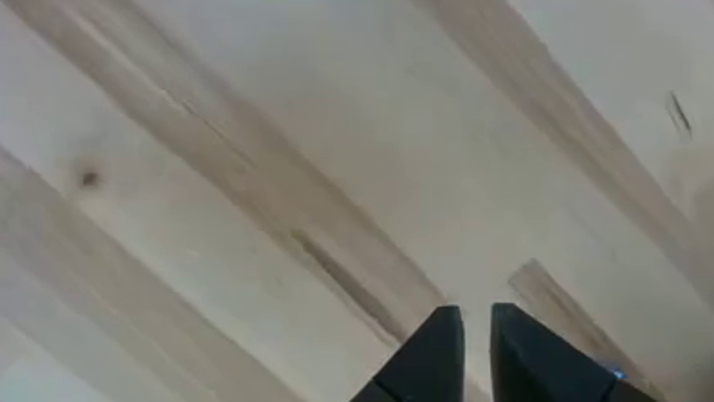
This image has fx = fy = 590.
Find the distance between point (633, 375) and point (585, 310). Use centimetres. Answer: 3.1 centimeters.
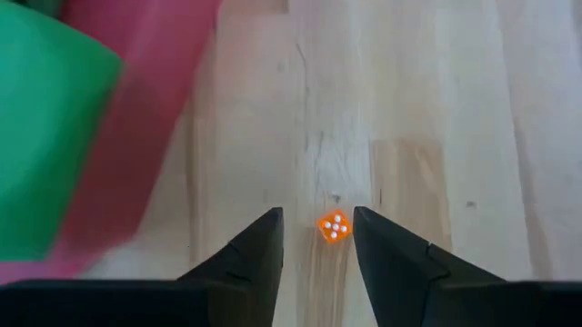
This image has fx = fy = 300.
Find the distance between point (476, 113) and point (459, 217). Use centimetres. Answer: 6.2 centimeters.
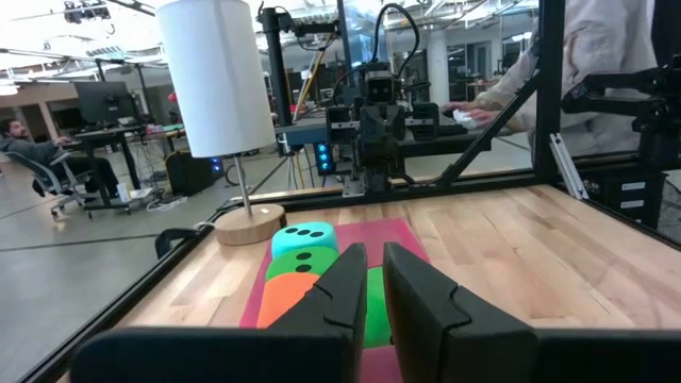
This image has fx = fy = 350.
Find the distance between point (163, 97) and point (658, 350). Use centimetres. Answer: 581.5 centimeters.
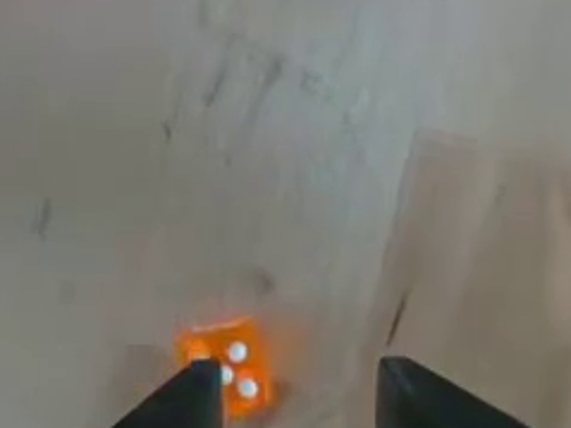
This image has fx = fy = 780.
Find the distance between point (342, 22) and point (65, 159). Use centimetres. Answer: 5.3 centimeters.
